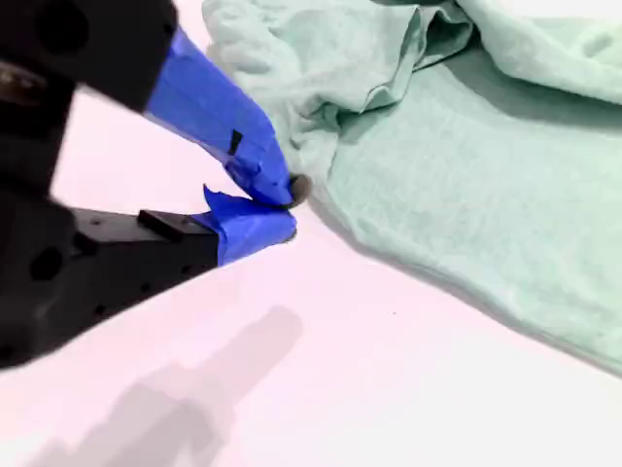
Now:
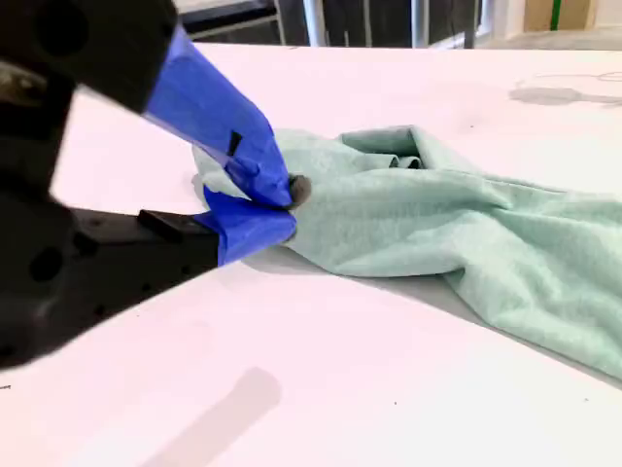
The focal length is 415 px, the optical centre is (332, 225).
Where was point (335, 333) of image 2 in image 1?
[329, 296]
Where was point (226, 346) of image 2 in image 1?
[235, 306]
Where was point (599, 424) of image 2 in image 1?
[543, 384]
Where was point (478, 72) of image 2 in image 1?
out of view
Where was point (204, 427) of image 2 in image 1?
[221, 378]
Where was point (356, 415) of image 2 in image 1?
[344, 371]
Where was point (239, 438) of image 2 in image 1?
[250, 388]
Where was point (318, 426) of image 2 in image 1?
[313, 380]
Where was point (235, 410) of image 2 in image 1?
[246, 364]
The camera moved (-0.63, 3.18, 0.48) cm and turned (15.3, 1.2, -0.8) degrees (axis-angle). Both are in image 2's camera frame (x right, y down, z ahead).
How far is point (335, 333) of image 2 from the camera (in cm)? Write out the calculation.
In image 1: (329, 296)
Lens distortion: too large to triangulate
Depth: about 14.6 cm
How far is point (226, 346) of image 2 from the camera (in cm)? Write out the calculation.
In image 1: (235, 306)
Lens distortion: too large to triangulate
Depth: about 14.7 cm
